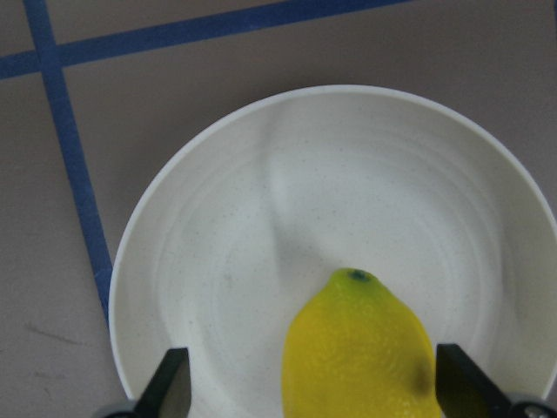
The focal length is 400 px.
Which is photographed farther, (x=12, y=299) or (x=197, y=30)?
(x=12, y=299)

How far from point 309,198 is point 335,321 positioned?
6.1cm

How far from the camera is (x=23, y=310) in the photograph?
20.3cm

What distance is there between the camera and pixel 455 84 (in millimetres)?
184

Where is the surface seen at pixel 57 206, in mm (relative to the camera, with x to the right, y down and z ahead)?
(-107, -1, 194)

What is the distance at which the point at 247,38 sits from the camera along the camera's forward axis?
18.2cm

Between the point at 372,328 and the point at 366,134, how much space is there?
0.084m

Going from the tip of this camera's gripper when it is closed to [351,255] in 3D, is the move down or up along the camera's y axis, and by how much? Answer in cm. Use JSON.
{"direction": "up", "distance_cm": 3.5}

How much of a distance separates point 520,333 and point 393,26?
0.153 meters

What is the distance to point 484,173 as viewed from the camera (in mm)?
176

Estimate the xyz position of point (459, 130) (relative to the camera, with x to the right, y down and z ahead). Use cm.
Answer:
(7.4, -3.3, 16.7)

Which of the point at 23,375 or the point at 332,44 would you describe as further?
the point at 23,375

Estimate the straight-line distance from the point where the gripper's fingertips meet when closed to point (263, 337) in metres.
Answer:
0.044

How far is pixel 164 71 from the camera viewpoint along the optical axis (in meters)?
0.184

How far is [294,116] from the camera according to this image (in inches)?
6.74

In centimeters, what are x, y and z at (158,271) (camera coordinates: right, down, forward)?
(-5.6, 2.9, 18.8)

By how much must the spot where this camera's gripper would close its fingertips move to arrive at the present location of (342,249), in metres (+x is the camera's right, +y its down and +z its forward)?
(0.018, -0.038, 0.033)

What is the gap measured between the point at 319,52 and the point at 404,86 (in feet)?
0.136

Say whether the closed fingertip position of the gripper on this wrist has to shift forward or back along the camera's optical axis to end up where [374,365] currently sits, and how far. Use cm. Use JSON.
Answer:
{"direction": "back", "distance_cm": 1.9}

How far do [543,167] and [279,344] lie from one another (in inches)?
5.97

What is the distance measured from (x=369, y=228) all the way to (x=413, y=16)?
9.7cm

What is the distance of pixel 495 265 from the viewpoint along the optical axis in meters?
0.190

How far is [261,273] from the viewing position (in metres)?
0.195

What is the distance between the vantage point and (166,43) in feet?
0.598
